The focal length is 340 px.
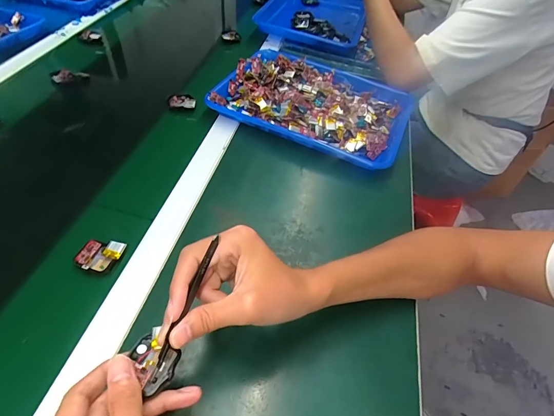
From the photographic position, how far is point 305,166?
1.850 feet

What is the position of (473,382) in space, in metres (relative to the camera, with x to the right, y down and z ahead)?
(0.586, 0.522, 1.026)

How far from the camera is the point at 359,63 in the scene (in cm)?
77.7

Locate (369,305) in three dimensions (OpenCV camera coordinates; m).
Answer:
(0.103, 0.109, 0.383)

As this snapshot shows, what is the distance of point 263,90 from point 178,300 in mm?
458

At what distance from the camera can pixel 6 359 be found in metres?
0.33

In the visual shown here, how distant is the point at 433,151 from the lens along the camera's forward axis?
2.832 feet

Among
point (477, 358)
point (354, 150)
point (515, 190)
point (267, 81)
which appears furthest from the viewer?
point (515, 190)

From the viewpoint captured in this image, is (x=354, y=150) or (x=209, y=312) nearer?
(x=209, y=312)

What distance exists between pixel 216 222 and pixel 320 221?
0.466 ft

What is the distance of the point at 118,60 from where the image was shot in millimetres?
2283

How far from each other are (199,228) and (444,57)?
1.794 feet

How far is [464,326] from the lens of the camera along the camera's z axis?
3.808ft

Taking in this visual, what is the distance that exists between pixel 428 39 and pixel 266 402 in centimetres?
65.4

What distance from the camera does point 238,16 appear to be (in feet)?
6.75

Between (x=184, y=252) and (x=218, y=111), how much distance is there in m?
0.37

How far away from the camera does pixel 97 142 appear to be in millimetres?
2022

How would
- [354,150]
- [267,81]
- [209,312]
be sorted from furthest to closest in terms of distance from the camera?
[267,81], [354,150], [209,312]

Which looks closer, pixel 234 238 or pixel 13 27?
pixel 234 238

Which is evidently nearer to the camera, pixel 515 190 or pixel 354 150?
pixel 354 150

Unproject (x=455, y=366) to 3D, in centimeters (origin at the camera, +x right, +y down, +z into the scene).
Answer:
(55.0, 48.6, 105.6)

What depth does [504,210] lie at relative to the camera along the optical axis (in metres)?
1.52

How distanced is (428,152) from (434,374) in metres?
0.67
